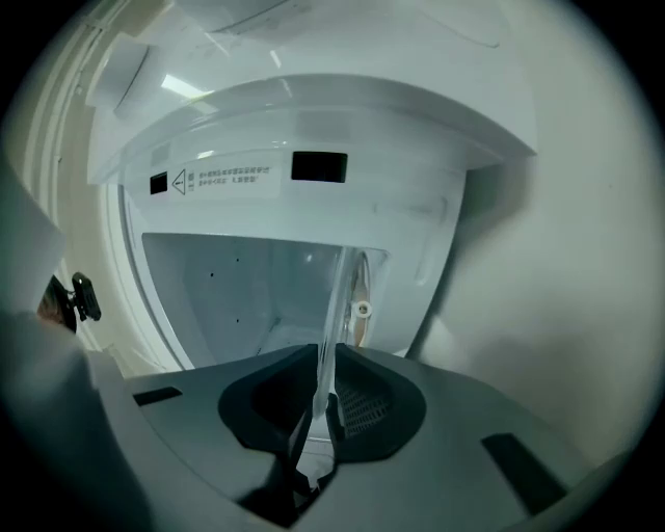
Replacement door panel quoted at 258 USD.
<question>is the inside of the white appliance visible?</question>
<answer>Yes, its opening is uncovered and you can see inside.</answer>
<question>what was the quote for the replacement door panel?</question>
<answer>258 USD</answer>
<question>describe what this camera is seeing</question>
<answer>A fisheye view over a gripper with dark jaws holding a clear, thin piece in front of an open white appliance with a printed label above its opening.</answer>
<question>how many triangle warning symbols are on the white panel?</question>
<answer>Just one</answer>
<question>How far is the warning label @ (x=224, y=179) from where the picture was taken (inches)? Answer in a sentence.</question>
<answer>The camera depth at the warning label @ (x=224, y=179) is 2.4in.</answer>
